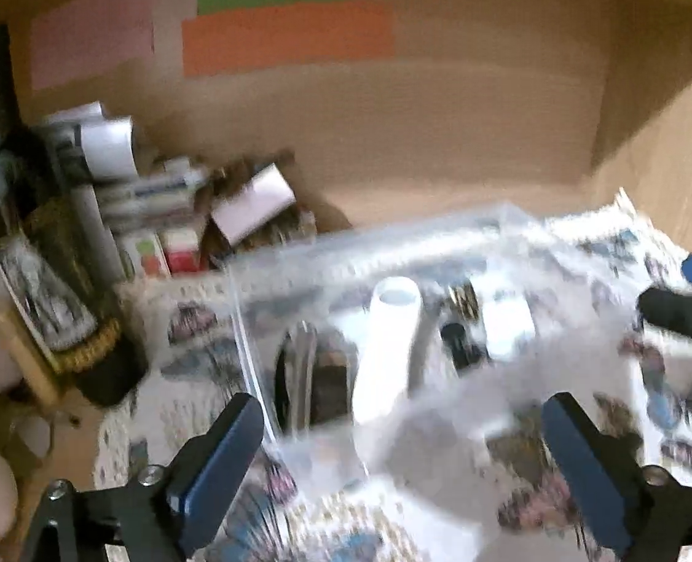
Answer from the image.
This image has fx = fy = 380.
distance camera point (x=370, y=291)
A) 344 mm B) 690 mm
A)
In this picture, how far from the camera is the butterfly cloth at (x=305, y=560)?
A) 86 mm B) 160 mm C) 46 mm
B)
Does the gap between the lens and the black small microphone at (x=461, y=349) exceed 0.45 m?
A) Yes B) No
B)
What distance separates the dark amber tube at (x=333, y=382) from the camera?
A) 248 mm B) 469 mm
A)
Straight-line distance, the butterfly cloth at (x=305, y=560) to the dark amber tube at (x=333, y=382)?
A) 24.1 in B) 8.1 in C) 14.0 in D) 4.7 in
D)
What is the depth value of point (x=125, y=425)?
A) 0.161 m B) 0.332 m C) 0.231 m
C)
